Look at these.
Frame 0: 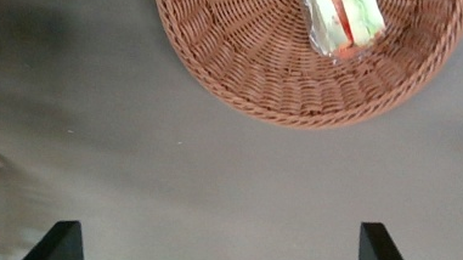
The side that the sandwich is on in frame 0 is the right.
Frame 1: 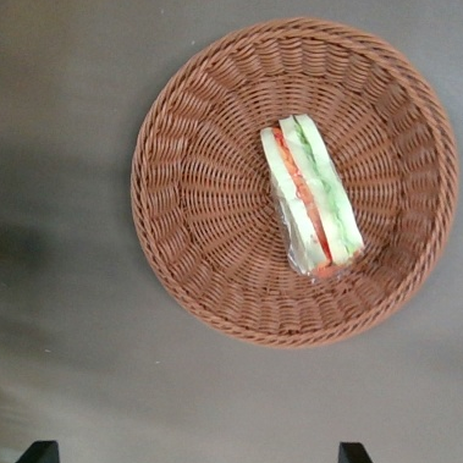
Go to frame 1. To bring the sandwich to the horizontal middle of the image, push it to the left.
